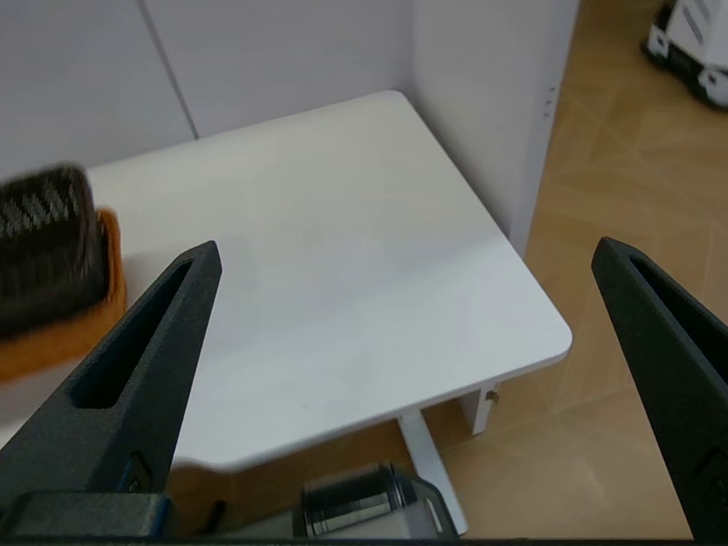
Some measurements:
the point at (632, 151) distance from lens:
70.7 in
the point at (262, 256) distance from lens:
26.6 in
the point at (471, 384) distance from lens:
20.6 in
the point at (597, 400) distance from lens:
49.9 in
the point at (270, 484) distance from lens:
42.1 in
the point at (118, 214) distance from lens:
30.1 in
